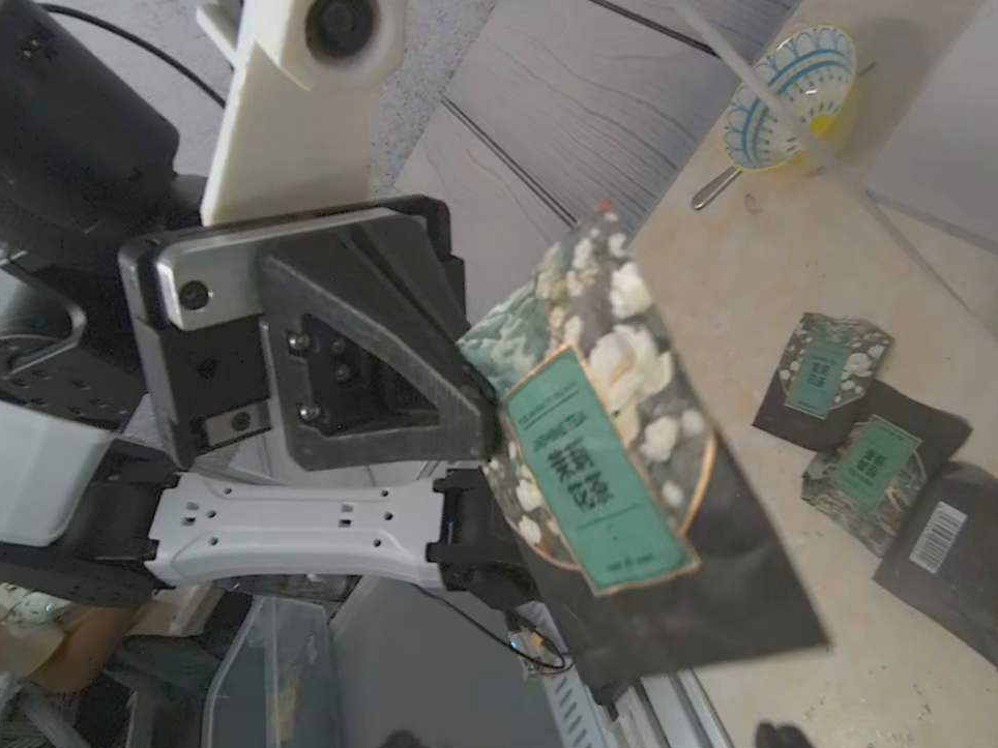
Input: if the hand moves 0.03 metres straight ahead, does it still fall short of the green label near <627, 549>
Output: Yes.
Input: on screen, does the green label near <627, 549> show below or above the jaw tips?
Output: Above.
